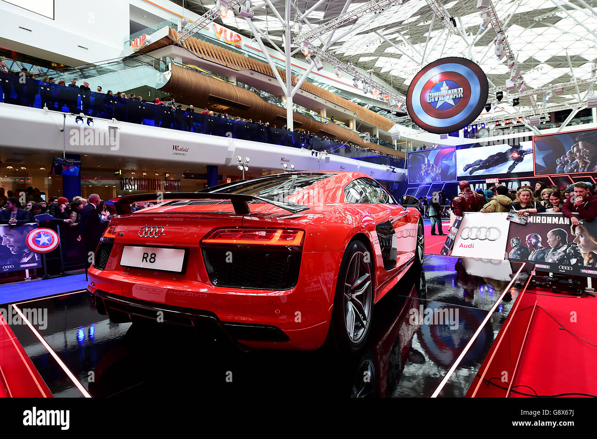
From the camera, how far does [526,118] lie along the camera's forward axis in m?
29.9

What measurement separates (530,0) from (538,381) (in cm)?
2481

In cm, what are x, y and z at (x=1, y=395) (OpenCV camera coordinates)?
(-141, 83, 149)

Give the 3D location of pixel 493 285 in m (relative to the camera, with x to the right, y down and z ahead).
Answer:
(1.82, 0.61, 2.91)

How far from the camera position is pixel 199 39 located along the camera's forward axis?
19141 millimetres

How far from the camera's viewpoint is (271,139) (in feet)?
50.1

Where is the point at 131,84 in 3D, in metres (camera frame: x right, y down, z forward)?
(-6.32, -5.10, 11.84)

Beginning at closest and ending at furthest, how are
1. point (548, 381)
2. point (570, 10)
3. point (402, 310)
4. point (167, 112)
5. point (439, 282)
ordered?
point (548, 381), point (402, 310), point (439, 282), point (167, 112), point (570, 10)

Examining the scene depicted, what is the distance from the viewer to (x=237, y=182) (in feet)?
8.96

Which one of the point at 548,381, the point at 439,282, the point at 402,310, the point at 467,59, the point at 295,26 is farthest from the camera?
the point at 295,26

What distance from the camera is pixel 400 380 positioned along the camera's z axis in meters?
1.42

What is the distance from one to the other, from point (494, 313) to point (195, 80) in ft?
61.9

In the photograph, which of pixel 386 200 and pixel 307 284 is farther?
pixel 386 200

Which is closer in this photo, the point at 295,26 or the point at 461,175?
the point at 295,26

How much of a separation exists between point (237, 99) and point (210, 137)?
848 cm

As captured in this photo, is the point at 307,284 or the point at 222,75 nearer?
the point at 307,284

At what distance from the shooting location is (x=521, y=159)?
19891 mm

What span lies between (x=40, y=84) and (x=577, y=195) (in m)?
12.3

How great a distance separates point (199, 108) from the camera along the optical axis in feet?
66.4

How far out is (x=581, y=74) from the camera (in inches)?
1094

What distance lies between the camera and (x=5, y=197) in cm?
816

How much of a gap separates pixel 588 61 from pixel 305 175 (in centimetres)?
3495

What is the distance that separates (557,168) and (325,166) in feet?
41.9
